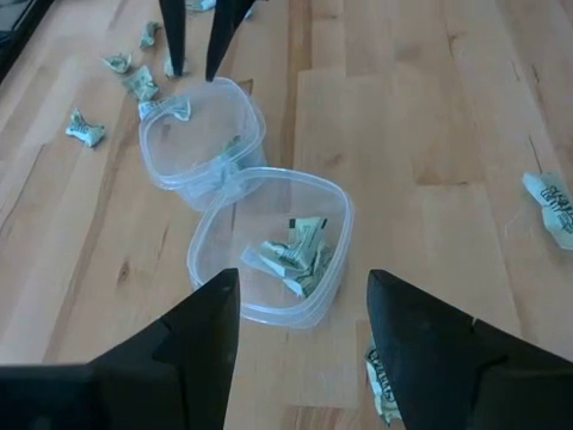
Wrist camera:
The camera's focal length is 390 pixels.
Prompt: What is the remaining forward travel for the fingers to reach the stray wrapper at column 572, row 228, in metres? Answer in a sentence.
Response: For the fingertips to be even with the stray wrapper at column 572, row 228, the arm must advance 0.104 metres.

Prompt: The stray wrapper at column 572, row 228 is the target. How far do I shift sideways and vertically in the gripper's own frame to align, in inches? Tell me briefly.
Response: You'd move 6.3 inches to the right and 0.9 inches down.

